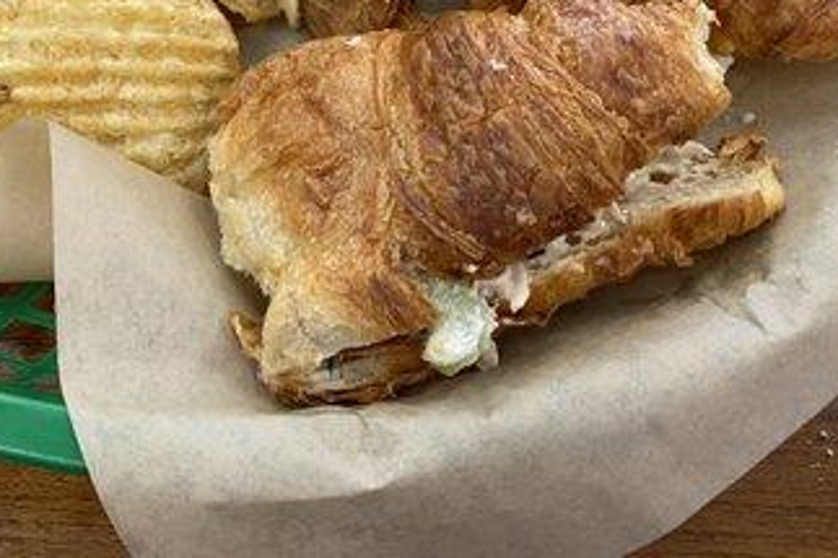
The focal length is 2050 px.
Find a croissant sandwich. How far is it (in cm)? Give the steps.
Pixel: (470, 182)
Opposite edges: (227, 260), (725, 94)
Size in the image = sqrt((725 - 227)^2 + (260 - 94)^2) = 525 px
True size: about 11.6 cm
Depth = focal length * true size / size in the image = 2050 * 11.6 / 525 = 45.3 cm
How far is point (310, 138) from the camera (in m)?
0.470
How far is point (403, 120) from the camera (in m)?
0.462
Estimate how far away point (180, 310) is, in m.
0.463
